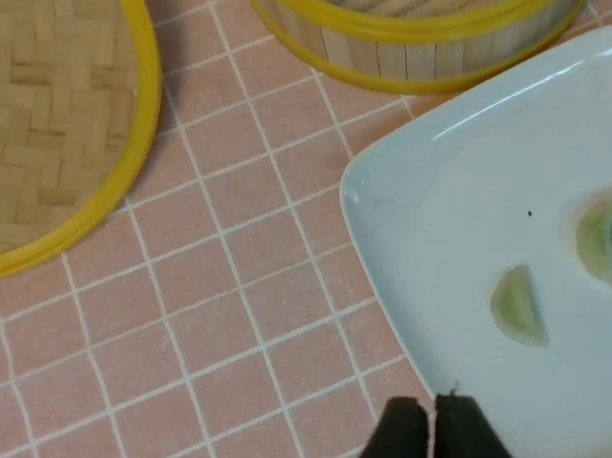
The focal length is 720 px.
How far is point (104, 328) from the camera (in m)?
0.443
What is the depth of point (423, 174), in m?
0.457
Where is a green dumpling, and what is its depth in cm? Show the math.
Pixel: (512, 306)
Edges: (505, 273), (524, 344)
Apparent span = √((524 − 505)² + (344 − 273)²) = 73 px
Actual span ≈ 4.4 cm
Depth = focal length × actual span / apparent span = 720 × 4.4 / 73 = 43.4 cm
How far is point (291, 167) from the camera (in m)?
0.469
